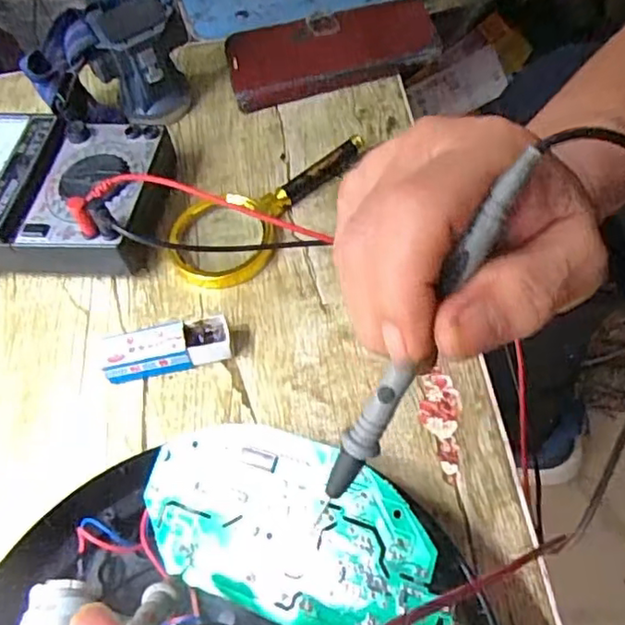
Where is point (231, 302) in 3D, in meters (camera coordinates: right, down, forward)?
(-0.051, -0.006, 0.391)

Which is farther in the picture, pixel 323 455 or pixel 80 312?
pixel 80 312

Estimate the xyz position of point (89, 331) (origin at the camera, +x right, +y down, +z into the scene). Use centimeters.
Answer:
(-13.7, 1.2, 38.5)

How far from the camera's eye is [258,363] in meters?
0.366

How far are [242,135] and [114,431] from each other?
24.0 centimetres

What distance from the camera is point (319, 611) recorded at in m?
0.258

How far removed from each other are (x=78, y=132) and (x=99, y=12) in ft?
0.281

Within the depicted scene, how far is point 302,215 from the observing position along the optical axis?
0.424 metres

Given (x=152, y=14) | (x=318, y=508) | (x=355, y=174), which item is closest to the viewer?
(x=355, y=174)

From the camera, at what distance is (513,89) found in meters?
0.725

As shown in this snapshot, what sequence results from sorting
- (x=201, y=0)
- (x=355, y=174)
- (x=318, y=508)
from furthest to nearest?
(x=201, y=0)
(x=318, y=508)
(x=355, y=174)

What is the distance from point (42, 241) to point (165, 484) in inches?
7.13

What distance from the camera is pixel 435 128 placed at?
0.209 meters

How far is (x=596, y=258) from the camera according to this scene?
20.5 centimetres

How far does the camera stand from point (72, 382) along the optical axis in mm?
371

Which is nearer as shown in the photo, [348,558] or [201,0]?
[348,558]

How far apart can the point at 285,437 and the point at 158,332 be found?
11.3cm

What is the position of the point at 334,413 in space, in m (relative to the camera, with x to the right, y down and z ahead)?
(0.012, 0.054, 0.344)

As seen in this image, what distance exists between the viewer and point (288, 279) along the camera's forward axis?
399 mm

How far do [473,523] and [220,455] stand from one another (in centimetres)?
12.6

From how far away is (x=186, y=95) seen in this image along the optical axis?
48.3cm

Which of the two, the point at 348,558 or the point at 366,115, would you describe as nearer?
the point at 348,558

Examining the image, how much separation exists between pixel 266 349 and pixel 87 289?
13.1 centimetres
